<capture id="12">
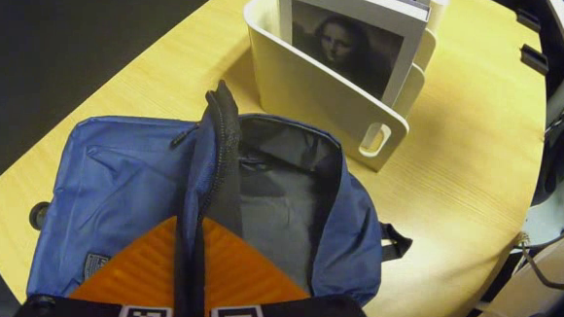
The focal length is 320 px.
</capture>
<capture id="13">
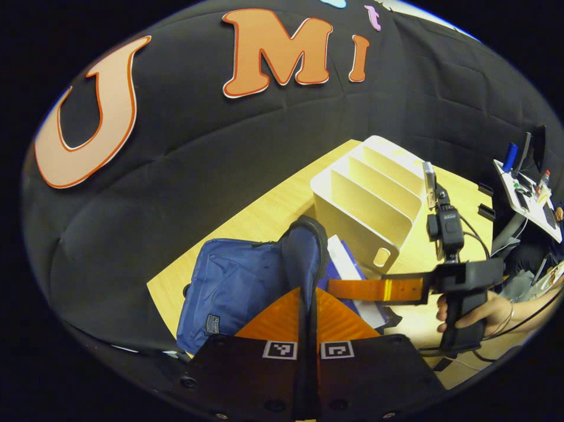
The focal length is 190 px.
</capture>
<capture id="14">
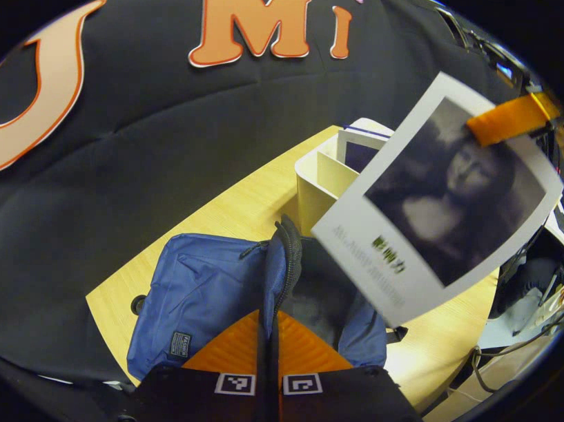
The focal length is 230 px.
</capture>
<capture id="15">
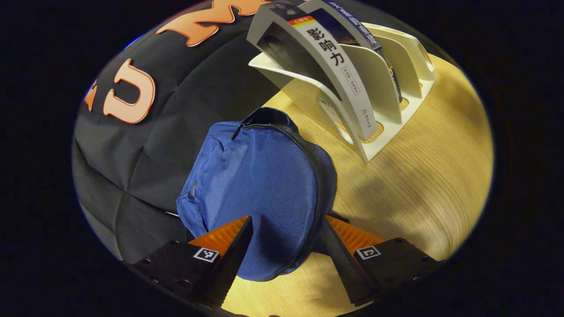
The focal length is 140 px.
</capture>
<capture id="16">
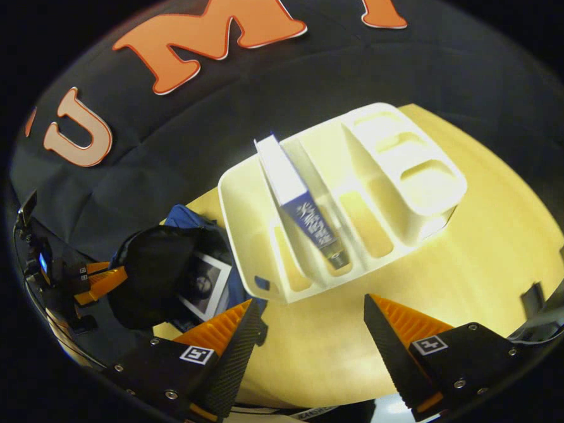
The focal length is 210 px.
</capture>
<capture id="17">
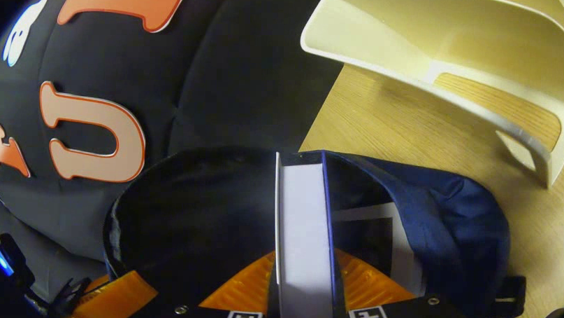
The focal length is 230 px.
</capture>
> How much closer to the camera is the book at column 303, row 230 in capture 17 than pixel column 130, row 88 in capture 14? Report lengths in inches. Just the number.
4.2
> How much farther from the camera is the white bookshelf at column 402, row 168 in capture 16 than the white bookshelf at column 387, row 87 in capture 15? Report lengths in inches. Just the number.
5.3
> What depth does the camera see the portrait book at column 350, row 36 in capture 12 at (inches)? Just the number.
11.9
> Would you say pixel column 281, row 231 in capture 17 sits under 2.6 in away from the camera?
No
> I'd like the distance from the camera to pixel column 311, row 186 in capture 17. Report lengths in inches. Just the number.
5.3
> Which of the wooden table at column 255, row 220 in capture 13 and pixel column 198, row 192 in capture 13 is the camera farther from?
wooden table at column 255, row 220 in capture 13
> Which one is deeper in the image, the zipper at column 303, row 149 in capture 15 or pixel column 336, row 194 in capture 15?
pixel column 336, row 194 in capture 15
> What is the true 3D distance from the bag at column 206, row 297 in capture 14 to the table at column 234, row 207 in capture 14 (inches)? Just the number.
11.9
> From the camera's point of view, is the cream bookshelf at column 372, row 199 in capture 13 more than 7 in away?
Yes
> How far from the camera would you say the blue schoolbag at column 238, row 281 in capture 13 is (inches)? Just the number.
12.5
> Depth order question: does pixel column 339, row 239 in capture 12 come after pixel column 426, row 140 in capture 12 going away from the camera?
No
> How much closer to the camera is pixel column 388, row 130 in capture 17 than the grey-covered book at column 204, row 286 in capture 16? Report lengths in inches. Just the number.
2.4
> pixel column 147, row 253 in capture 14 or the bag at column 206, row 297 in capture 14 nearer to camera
bag at column 206, row 297 in capture 14
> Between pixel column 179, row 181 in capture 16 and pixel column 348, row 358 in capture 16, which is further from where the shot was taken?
pixel column 179, row 181 in capture 16
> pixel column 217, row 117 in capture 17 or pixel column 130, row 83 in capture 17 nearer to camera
pixel column 130, row 83 in capture 17
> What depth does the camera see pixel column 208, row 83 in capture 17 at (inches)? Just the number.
15.0
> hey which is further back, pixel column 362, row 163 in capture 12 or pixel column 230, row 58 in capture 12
pixel column 230, row 58 in capture 12
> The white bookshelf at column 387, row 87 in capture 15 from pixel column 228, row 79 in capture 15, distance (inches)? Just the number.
18.0
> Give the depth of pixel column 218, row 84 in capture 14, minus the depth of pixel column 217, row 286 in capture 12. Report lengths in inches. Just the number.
10.1
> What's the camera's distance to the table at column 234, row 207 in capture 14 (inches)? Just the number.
21.2
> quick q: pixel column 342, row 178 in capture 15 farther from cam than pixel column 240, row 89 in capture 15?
No
